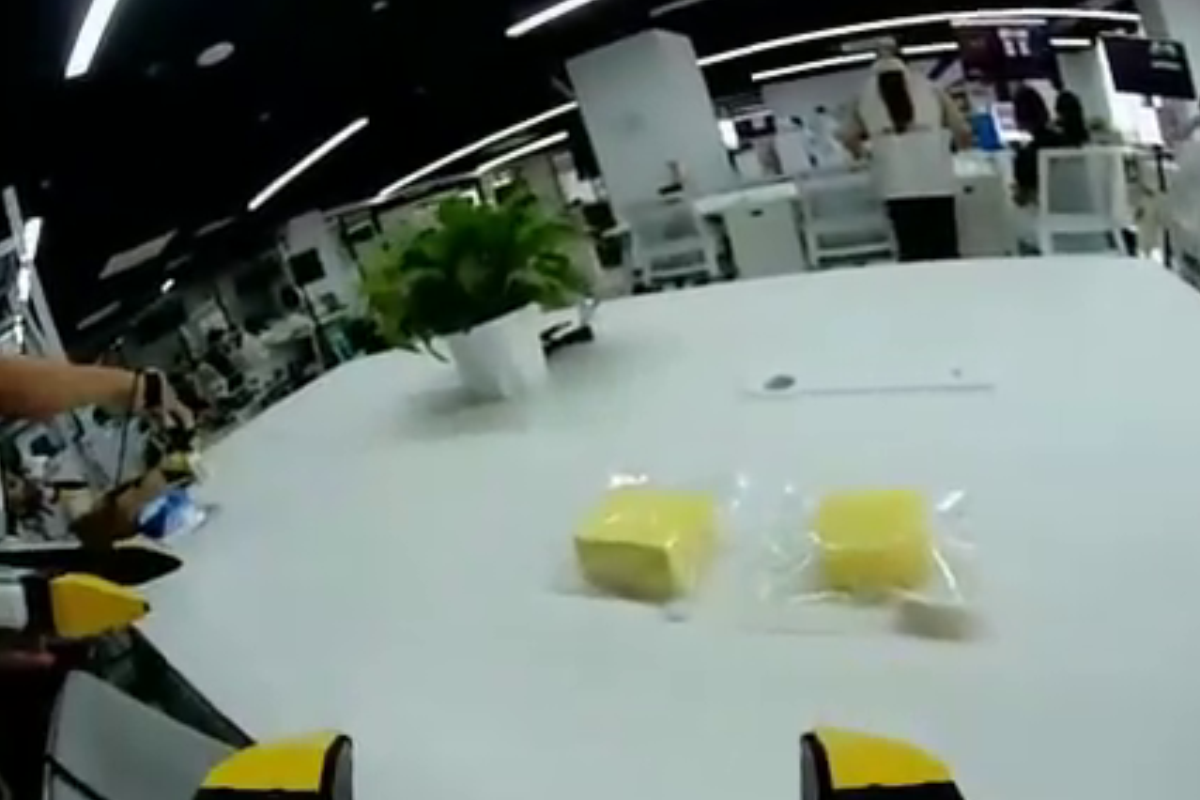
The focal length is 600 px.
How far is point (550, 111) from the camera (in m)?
4.875
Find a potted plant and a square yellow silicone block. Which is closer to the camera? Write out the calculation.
Potted plant: pixel (469, 280), depth ≈ 78.9 cm
Square yellow silicone block: pixel (643, 545), depth ≈ 39.9 cm
Depths: 39.9 < 78.9
Answer: square yellow silicone block
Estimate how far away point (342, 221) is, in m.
5.348
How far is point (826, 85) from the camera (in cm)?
455.9
